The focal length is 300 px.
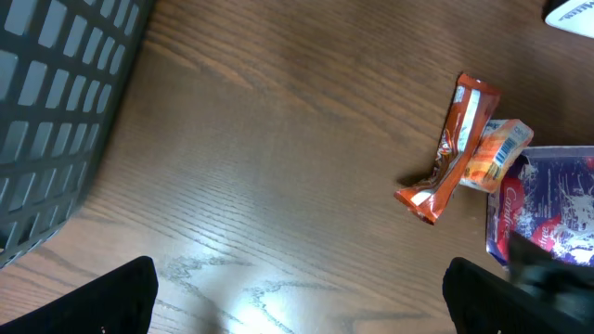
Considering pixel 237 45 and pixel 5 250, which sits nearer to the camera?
pixel 5 250

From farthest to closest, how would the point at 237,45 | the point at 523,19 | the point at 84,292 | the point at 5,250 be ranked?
the point at 523,19
the point at 237,45
the point at 5,250
the point at 84,292

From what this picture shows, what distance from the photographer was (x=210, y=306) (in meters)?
0.340

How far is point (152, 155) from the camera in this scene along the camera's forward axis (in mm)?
322

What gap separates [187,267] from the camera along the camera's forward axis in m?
0.335

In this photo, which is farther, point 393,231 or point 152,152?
point 393,231

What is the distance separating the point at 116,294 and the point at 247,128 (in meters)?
0.262

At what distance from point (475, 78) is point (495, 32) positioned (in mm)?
57

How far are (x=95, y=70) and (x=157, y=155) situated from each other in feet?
0.361

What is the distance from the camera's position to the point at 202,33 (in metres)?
0.315

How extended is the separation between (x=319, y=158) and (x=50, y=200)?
0.244 metres

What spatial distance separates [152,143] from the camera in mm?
321

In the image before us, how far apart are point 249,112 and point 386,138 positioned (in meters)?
0.155

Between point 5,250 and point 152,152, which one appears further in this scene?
point 152,152

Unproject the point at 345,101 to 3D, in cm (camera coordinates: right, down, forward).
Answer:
(5.1, -7.3, 33.3)

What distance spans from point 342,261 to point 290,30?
263mm

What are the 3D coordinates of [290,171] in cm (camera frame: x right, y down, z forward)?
(-0.9, 0.4, 33.5)

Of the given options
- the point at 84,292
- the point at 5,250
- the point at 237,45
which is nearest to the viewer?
the point at 84,292

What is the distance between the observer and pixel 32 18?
0.151 meters

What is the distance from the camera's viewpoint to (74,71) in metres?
0.205

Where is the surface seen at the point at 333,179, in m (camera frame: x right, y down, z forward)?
(0.039, 0.013, 0.339)

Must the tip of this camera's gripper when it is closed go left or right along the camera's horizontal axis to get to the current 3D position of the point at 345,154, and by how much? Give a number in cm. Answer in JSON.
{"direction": "right", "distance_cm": 5.3}

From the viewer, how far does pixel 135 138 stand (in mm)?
319

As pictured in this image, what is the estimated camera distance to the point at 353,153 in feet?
1.110

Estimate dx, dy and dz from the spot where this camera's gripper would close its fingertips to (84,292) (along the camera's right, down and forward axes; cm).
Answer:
(-4.8, -0.5, -2.7)

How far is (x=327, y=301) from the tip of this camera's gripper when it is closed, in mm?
286

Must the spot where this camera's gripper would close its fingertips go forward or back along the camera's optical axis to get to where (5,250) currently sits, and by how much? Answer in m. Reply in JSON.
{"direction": "forward", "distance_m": 0.106}
